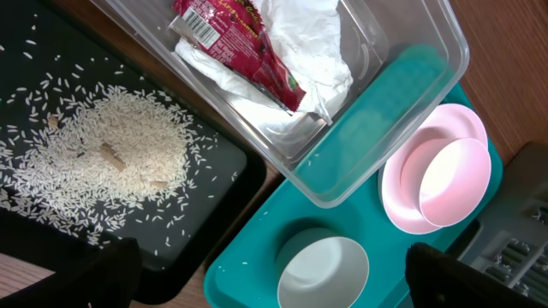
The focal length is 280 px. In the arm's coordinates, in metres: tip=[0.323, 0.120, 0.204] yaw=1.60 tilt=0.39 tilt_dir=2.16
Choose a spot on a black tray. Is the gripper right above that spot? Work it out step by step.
Black tray: at (37, 244)
Going straight down, the gripper lands at: (206, 139)
Gap right in the picture: about -0.161 m
Gap up in the picture: about -0.090 m
Picture right, in the arm's axes = (cos(yaw), sin(yaw)) = (cos(1.60), sin(1.60)) = (-0.029, 1.000)
Picture up, in the arm's axes = (-sin(yaw), cos(yaw)) = (-1.000, -0.029)
Move = gap right * picture right + gap up * picture up = -0.161 * (-0.029, 1.000) + (-0.090) * (-1.000, -0.029) = (0.095, -0.158) m
Goal = tip + move = (0.323, 0.120) + (0.095, -0.158) = (0.418, -0.038) m
Distance to move = sqrt(0.095^2 + (-0.158)^2) = 0.184 m
Lined up (within 0.02 m)? 0.184 >= 0.02, so no
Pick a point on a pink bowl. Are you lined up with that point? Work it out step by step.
Pink bowl: at (446, 172)
Going straight down, the gripper lands at: (206, 139)
Gap right in the picture: about 0.328 m
Gap up in the picture: about -0.064 m
Picture right, in the arm's axes = (cos(yaw), sin(yaw)) = (cos(1.60), sin(1.60)) = (-0.029, 1.000)
Picture up, in the arm's axes = (-sin(yaw), cos(yaw)) = (-1.000, -0.029)
Move = gap right * picture right + gap up * picture up = 0.328 * (-0.029, 1.000) + (-0.064) * (-1.000, -0.029) = (0.054, 0.330) m
Goal = tip + move = (0.323, 0.120) + (0.054, 0.330) = (0.377, 0.450) m
Distance to move = sqrt(0.054^2 + 0.330^2) = 0.334 m
Lined up (within 0.02 m)? 0.334 >= 0.02, so no
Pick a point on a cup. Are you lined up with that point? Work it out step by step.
Cup: at (322, 261)
Going straight down, the gripper lands at: (206, 139)
Gap right in the picture: about 0.142 m
Gap up in the picture: about -0.174 m
Picture right, in the arm's axes = (cos(yaw), sin(yaw)) = (cos(1.60), sin(1.60)) = (-0.029, 1.000)
Picture up, in the arm's axes = (-sin(yaw), cos(yaw)) = (-1.000, -0.029)
Move = gap right * picture right + gap up * picture up = 0.142 * (-0.029, 1.000) + (-0.174) * (-1.000, -0.029) = (0.170, 0.147) m
Goal = tip + move = (0.323, 0.120) + (0.170, 0.147) = (0.493, 0.267) m
Distance to move = sqrt(0.170^2 + 0.147^2) = 0.225 m
Lined up (within 0.02 m)? 0.225 >= 0.02, so no
